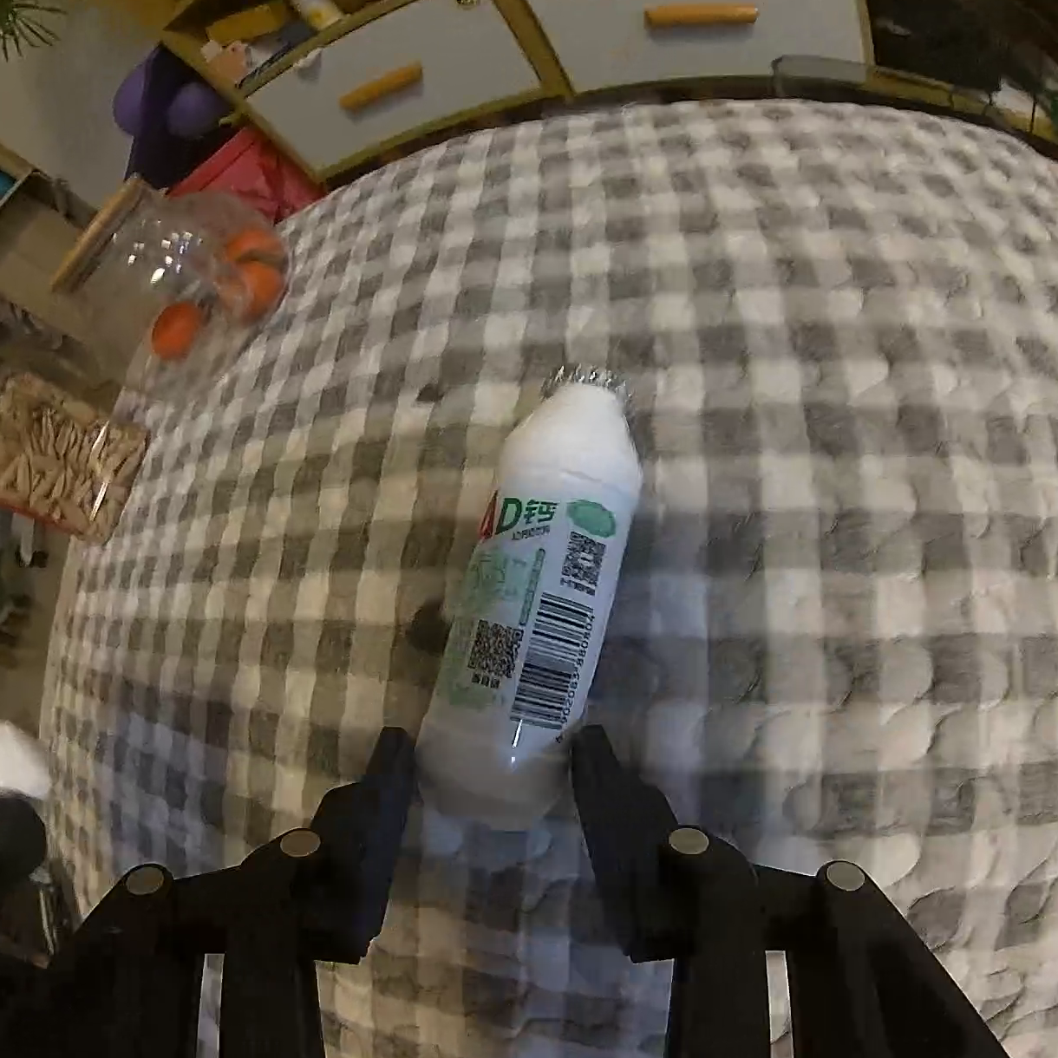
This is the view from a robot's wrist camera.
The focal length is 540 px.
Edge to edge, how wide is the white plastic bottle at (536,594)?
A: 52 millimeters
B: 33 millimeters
B
